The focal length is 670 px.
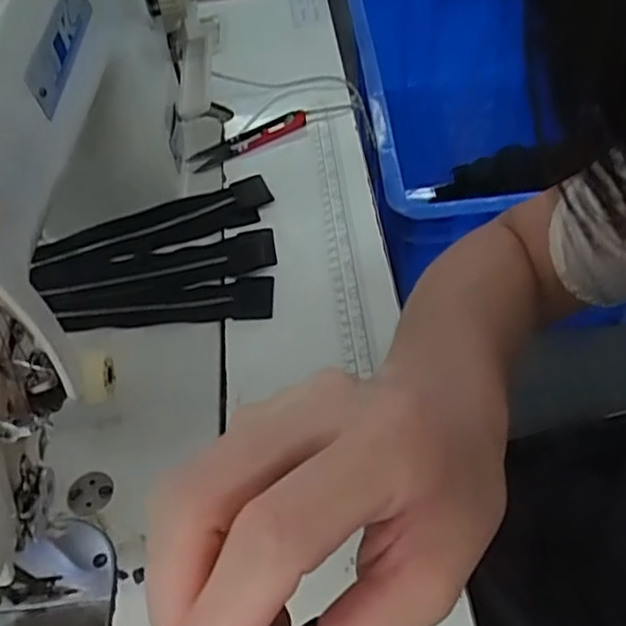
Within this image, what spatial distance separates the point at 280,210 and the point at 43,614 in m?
0.303

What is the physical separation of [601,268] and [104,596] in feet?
0.982

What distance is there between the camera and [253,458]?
0.142m

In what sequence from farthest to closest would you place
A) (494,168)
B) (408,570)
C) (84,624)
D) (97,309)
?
(494,168)
(97,309)
(84,624)
(408,570)

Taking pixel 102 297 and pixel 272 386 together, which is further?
pixel 102 297

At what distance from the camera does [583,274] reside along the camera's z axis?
344mm

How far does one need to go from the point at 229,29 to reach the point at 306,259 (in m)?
0.399

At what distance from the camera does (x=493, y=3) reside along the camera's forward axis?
96.5 centimetres

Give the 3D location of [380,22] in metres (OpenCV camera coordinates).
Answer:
(0.096, -0.412, 0.945)

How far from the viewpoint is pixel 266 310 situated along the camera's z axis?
437 mm

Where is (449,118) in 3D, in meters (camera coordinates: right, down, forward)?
(0.205, -0.292, 1.000)

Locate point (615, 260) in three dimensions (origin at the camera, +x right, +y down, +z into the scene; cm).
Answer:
(15.5, -2.7, 34.2)

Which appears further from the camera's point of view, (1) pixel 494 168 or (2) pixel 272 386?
(1) pixel 494 168

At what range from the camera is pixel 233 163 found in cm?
54.4

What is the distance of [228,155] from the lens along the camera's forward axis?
0.558m

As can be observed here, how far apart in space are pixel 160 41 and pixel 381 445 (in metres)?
0.506

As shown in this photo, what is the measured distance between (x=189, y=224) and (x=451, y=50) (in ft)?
2.070

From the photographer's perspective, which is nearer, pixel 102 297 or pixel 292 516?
pixel 292 516

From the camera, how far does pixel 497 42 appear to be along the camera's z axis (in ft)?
3.221

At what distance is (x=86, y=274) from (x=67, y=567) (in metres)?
0.214

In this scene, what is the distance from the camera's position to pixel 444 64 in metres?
0.972

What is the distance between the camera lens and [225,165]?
1.793 feet

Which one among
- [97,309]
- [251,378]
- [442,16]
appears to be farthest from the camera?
[442,16]
